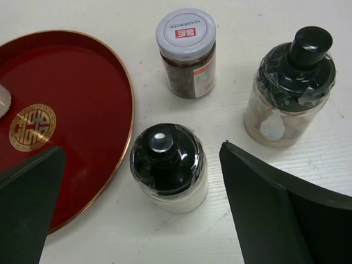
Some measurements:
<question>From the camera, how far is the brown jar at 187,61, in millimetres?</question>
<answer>277 mm</answer>
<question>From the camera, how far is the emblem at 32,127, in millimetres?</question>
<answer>373 mm</answer>
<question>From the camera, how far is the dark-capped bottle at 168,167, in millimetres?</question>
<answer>193 mm</answer>
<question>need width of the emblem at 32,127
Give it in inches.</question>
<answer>2.8 in</answer>
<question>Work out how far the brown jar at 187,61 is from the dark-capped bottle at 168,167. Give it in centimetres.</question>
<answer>12.7 cm</answer>
